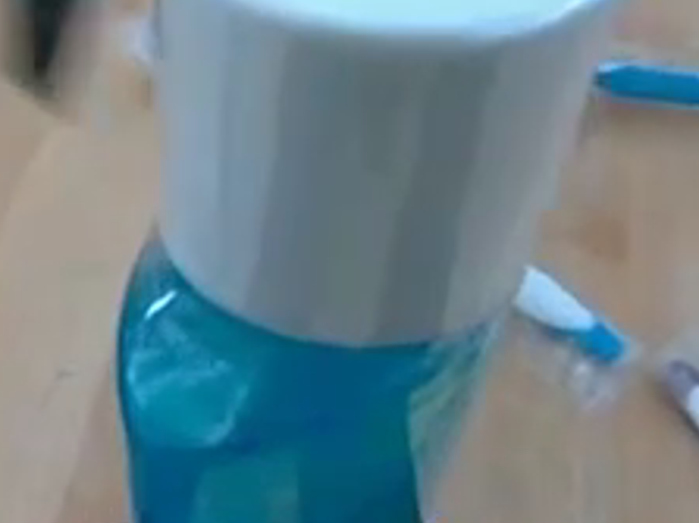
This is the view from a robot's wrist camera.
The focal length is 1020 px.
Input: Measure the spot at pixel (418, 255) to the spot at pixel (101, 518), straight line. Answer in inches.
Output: approx 8.1 inches
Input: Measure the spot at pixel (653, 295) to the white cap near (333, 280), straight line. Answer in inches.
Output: approx 10.4 inches
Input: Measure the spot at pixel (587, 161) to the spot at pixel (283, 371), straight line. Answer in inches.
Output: approx 11.5 inches
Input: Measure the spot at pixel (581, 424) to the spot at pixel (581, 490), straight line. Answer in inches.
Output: approx 0.8 inches
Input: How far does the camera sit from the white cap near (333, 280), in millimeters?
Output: Its depth is about 64 millimeters.
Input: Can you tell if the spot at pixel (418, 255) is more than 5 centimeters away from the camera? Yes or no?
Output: Yes.
